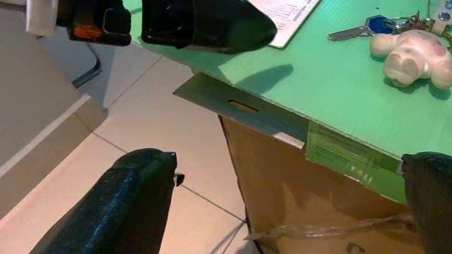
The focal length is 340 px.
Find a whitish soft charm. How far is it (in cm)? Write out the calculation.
Location: (415, 52)
Opposite edges: (375, 56), (451, 60)
Apparent span = √((451 - 375)² + (60 - 56)²) = 76 px
Real span ≈ 4.3 cm
Depth = focal length × real span / apparent span = 340 × 4.3 / 76 = 19.2 cm
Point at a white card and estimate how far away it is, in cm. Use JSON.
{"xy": [288, 2], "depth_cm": 25.6}
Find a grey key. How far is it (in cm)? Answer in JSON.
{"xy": [378, 24], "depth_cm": 23.2}
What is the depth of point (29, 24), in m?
0.139
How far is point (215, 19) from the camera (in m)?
0.157
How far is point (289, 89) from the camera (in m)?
0.204
